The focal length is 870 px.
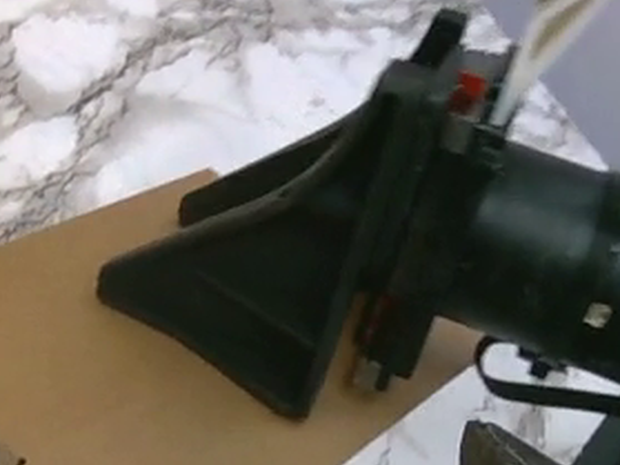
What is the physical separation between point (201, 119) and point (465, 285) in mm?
252

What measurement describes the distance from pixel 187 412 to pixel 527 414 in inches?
11.88

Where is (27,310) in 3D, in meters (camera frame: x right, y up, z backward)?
(-0.086, -0.024, -0.261)

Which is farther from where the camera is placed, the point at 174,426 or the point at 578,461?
the point at 578,461

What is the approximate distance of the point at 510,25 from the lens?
736 mm

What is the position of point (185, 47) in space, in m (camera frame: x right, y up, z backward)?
(-0.068, 0.100, -0.486)

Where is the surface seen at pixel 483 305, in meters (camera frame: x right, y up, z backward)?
(0.049, -0.021, -0.248)

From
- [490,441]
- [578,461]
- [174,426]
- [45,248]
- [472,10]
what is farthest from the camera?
[472,10]

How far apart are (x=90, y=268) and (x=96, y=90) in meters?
0.172

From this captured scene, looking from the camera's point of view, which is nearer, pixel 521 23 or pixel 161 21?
pixel 161 21

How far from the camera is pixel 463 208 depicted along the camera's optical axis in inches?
8.98

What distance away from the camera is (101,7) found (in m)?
0.464

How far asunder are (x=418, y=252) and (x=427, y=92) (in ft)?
0.150

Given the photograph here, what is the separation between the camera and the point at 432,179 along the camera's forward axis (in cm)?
22.4

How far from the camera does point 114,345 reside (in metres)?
0.258

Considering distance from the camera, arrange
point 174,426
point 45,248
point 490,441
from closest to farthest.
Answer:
point 490,441 < point 174,426 < point 45,248

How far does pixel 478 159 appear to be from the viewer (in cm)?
22.0

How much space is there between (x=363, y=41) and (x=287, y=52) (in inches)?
2.94

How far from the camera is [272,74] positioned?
0.517 m

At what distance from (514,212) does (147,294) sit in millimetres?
111

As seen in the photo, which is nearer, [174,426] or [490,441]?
[490,441]

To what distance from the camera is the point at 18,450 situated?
0.721 ft

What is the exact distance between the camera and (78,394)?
240 mm
